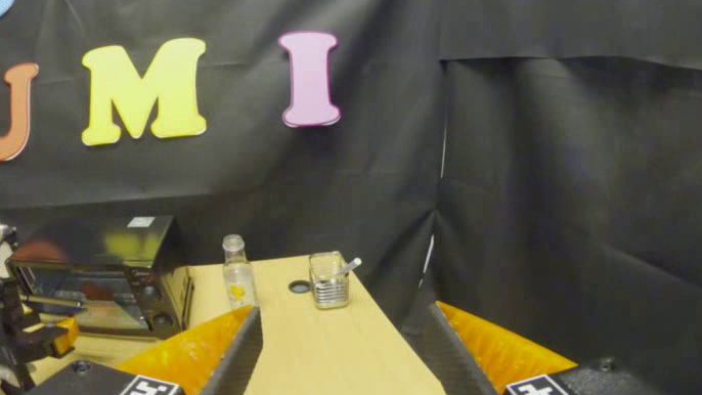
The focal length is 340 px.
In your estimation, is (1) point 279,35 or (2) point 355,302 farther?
(1) point 279,35

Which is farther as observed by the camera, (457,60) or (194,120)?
(457,60)

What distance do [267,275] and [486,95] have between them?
2.655 feet

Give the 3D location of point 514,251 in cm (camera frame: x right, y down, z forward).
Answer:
(45.2, 17.1, 81.4)

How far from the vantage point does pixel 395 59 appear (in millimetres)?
908

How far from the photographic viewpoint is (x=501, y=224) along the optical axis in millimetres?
852

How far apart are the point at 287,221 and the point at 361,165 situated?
11.40 inches

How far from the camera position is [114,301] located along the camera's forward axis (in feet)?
1.437

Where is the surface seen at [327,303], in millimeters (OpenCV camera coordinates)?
(-46, 249, 642)

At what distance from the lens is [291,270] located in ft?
2.595

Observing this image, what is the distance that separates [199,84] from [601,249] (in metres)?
1.080

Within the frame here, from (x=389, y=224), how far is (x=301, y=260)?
1.154 ft

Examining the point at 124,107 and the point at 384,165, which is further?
the point at 384,165

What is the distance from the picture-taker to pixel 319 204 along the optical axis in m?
0.953

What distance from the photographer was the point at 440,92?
99.4 centimetres

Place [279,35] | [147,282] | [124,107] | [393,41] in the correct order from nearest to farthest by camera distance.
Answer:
1. [147,282]
2. [124,107]
3. [279,35]
4. [393,41]

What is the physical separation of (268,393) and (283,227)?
0.582 m

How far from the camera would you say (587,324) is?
1.932 feet

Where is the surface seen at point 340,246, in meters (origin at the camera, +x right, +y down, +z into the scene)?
(-0.033, 0.175, 1.024)

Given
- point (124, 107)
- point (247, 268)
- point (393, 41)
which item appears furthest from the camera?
point (393, 41)

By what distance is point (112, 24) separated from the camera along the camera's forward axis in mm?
572

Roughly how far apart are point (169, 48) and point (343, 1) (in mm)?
515

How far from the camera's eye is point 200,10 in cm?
66.6
